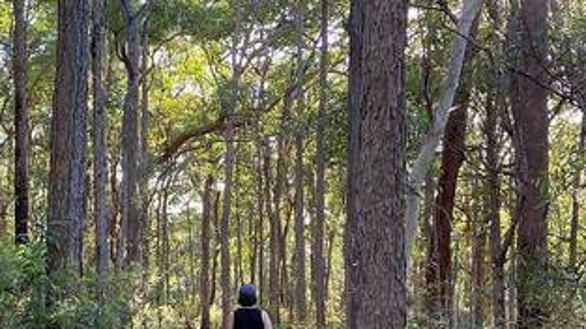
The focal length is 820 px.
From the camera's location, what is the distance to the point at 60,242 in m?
8.26

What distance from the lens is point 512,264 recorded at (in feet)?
24.7

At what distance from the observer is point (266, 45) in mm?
24223

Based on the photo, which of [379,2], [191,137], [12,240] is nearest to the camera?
[379,2]

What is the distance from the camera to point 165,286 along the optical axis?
32.8m

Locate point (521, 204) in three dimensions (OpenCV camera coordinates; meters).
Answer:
(1.84, 0.34, 7.22)

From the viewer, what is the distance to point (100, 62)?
45.1 ft

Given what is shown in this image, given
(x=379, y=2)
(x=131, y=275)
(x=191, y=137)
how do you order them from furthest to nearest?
1. (x=191, y=137)
2. (x=131, y=275)
3. (x=379, y=2)

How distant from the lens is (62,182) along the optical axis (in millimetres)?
8552

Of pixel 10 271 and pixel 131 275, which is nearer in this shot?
pixel 10 271

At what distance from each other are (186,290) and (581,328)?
160 ft

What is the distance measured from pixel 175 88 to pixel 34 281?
2323 cm

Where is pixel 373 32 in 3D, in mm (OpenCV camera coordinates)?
(437, -751, 4885)

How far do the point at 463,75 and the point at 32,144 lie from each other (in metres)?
17.9

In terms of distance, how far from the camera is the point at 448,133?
15.9m

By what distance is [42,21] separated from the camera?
2219 cm

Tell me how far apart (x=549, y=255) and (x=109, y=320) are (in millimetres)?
4800

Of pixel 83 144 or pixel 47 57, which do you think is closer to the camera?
pixel 83 144

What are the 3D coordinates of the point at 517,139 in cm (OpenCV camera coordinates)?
(187, -21, 750)

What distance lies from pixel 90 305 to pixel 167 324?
434 inches

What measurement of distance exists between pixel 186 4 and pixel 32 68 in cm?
630

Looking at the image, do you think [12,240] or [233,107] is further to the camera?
[233,107]

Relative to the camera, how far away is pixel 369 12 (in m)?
4.92
